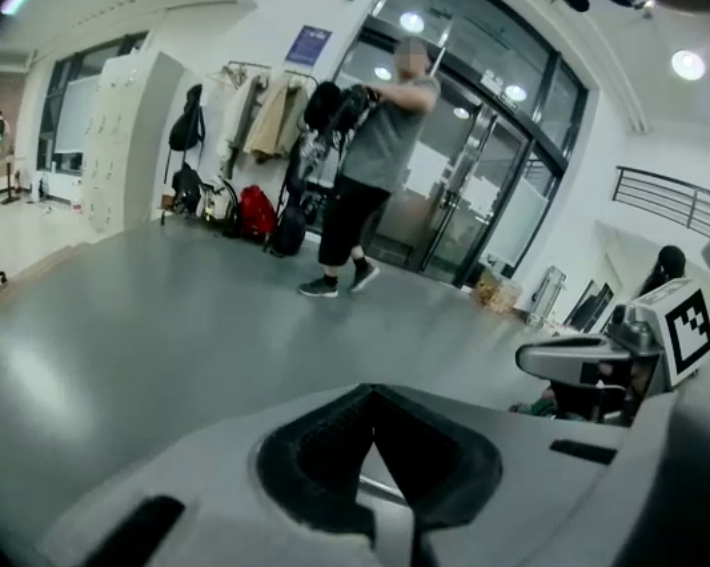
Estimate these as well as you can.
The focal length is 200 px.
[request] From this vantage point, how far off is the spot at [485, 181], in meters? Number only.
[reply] 2.257
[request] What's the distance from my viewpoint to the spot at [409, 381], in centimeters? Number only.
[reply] 98.5
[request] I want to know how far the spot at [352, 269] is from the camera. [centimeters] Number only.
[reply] 206.9
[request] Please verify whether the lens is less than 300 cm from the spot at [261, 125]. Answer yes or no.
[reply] Yes.
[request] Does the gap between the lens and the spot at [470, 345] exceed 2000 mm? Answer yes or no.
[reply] No.
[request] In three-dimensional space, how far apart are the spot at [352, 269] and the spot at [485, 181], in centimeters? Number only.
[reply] 220.1
